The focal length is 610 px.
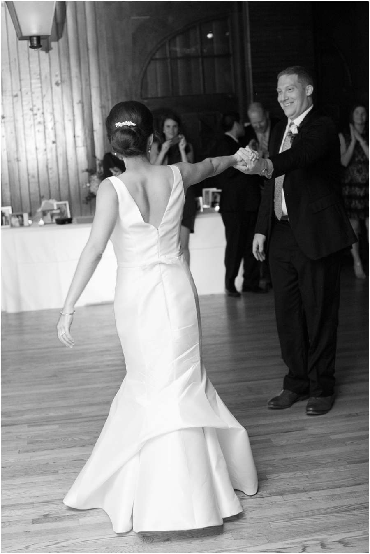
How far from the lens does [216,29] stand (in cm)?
841

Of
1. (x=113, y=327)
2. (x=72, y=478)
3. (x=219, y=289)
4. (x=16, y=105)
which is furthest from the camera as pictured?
(x=16, y=105)

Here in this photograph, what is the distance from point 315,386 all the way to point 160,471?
1446 millimetres

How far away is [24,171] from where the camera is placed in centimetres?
838

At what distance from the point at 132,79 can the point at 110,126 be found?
6.54 m

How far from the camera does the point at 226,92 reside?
336 inches

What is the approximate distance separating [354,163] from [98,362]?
13.4 feet

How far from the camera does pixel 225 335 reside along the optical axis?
5035 millimetres

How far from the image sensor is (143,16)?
8195 millimetres

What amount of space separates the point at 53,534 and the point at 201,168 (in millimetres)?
1492

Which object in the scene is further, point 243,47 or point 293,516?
point 243,47

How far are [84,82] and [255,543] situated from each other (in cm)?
724

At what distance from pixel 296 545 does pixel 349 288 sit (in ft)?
15.1

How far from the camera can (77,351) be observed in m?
4.82

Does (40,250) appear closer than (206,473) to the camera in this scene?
No

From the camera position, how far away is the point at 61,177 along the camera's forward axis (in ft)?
27.7

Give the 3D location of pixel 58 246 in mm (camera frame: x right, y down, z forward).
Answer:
(-1316, -316, 6367)

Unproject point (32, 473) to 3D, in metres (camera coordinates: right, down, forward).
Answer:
(-0.70, 0.90, 2.81)

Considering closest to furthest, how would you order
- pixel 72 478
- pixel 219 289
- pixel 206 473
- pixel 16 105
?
1. pixel 206 473
2. pixel 72 478
3. pixel 219 289
4. pixel 16 105

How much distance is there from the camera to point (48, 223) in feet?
22.6

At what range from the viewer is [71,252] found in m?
6.39

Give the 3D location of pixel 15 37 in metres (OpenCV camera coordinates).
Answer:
(-2.22, -3.14, 8.05)
